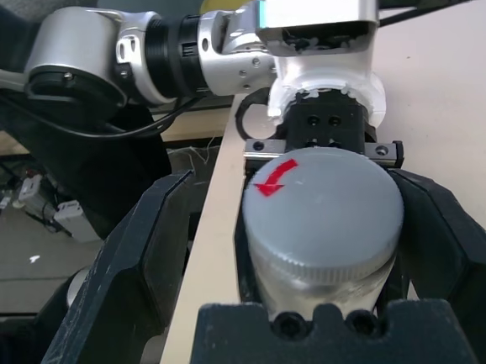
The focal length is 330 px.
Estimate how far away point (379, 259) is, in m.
0.090
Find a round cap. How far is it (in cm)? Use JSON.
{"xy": [324, 208], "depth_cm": 9.9}
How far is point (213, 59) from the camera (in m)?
0.224
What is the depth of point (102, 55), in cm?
24.3
